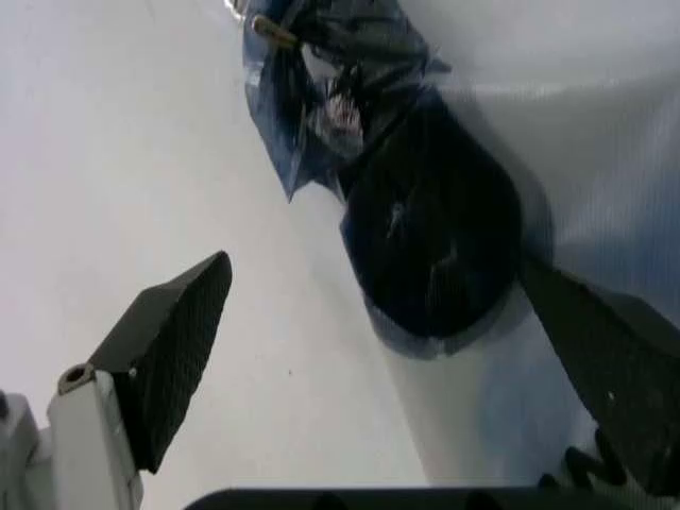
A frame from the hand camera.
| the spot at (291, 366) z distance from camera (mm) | 204 |
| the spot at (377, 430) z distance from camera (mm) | 193 |
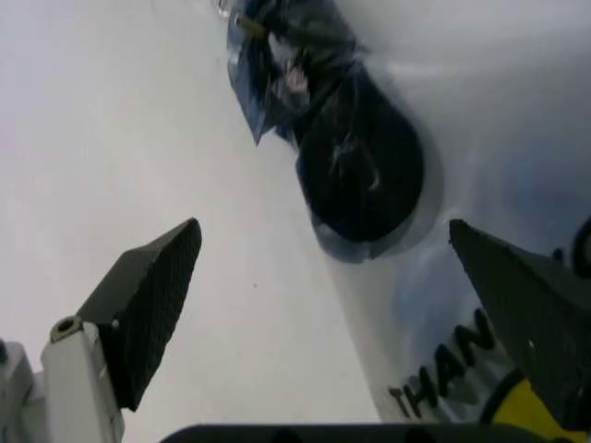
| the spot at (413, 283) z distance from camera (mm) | 157 |
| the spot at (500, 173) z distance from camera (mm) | 128 |
